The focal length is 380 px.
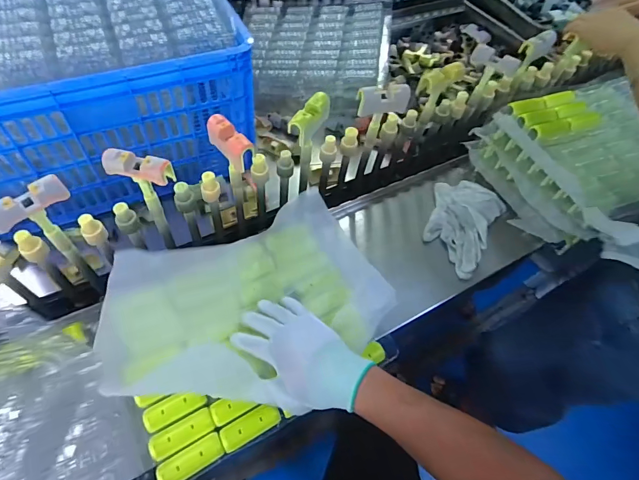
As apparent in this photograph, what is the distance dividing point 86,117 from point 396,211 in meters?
0.539

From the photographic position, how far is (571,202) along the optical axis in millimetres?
658

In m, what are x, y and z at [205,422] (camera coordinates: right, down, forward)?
(-0.146, 0.229, 0.491)

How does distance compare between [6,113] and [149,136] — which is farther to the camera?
[149,136]

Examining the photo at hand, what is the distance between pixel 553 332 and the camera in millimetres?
876

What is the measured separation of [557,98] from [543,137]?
0.085m

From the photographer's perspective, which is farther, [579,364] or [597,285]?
[579,364]

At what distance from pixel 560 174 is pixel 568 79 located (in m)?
0.303

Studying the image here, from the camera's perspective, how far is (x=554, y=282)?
1737 mm

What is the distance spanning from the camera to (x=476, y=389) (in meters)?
1.265

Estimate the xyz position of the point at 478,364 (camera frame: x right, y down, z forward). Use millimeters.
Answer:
(486, 377, 1211)

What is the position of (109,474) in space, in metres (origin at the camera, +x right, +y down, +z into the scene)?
(-0.249, 0.276, 0.457)

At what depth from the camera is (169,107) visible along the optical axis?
23.35 inches

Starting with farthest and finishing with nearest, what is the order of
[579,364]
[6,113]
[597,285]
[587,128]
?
1. [579,364]
2. [587,128]
3. [597,285]
4. [6,113]

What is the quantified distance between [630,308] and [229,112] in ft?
2.499

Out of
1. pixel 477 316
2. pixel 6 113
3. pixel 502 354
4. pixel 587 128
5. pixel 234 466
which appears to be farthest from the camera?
pixel 477 316

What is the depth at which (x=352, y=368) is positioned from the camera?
1.594 feet

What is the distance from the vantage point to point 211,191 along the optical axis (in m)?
0.519

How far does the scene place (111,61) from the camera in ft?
1.769

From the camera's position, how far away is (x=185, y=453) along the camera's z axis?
0.467 metres

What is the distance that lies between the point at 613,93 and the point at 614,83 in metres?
0.022

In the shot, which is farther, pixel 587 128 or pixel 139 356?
pixel 587 128

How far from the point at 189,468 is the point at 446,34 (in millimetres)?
1198
